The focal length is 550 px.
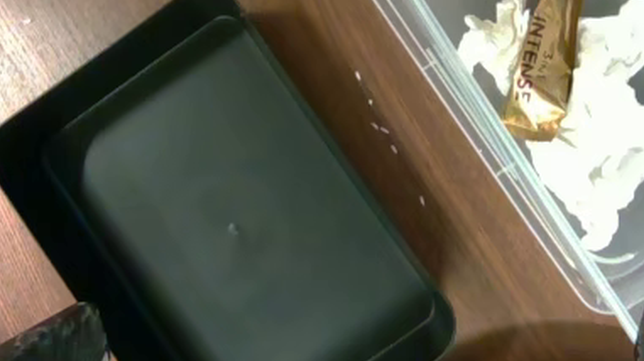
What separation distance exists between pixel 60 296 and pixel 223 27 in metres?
0.216

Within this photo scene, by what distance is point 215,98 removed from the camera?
37.7 centimetres

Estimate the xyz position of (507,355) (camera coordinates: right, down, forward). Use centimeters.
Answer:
(12.4, 11.6, 36.5)

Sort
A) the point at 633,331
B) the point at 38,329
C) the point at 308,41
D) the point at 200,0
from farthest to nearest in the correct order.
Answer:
the point at 308,41 → the point at 200,0 → the point at 633,331 → the point at 38,329

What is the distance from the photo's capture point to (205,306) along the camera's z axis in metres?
0.387

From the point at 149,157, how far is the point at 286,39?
0.123 meters

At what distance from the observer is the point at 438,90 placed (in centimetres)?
35.9

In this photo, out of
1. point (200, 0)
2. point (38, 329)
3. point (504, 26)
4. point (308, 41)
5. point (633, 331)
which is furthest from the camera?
point (308, 41)

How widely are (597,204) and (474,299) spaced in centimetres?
10.1

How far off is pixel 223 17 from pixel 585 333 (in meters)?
0.320

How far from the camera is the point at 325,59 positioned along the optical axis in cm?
36.8

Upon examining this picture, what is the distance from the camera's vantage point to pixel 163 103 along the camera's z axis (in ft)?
1.254

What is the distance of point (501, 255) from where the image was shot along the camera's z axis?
36.1 centimetres

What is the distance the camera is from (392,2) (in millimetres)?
357

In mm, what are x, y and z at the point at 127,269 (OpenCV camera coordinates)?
(-131, 59, 393)

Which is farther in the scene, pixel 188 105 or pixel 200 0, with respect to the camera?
pixel 188 105

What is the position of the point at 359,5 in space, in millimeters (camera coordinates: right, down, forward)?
(25, -118, 362)

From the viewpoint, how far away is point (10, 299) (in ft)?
1.333

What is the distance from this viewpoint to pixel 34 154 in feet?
1.283

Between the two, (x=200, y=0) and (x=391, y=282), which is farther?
(x=391, y=282)

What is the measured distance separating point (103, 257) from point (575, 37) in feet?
1.115

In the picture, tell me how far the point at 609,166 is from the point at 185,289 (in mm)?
289
